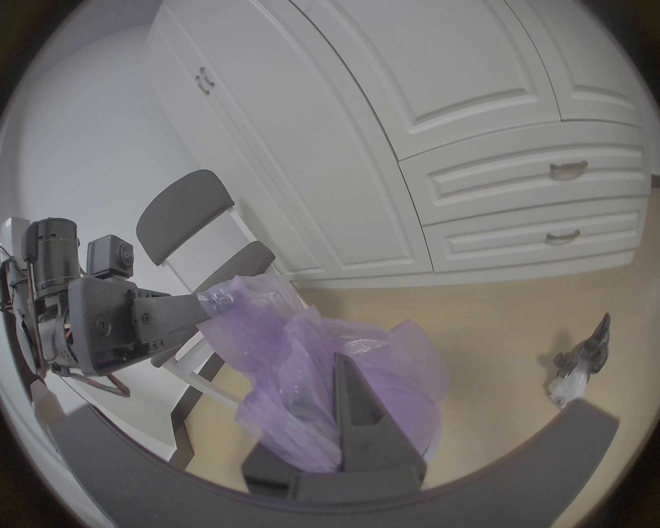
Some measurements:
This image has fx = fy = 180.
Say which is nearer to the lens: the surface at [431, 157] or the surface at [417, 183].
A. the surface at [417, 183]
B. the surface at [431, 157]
B
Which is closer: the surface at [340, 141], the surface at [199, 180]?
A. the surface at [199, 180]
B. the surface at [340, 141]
B
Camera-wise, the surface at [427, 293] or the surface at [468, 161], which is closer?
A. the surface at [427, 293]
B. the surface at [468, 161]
B
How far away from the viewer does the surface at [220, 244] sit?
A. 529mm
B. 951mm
B
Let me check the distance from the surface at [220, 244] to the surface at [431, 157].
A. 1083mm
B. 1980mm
A
